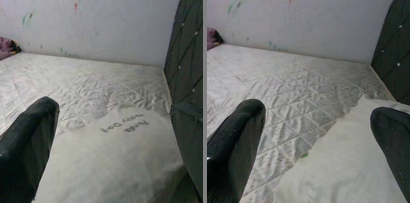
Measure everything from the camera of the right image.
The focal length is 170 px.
How far is the point at (294,99) from where the picture was taken? Round it. Answer: 0.85m
How far back from the lens is the pillow near (350,169)? Round it. Answer: 0.37m
Tell me the distance from the viewpoint to the point at (314,131). Round it. Answer: 0.68m
Which is the closer of the two, the point at (408,94) or the point at (207,107)? Answer: The point at (207,107)
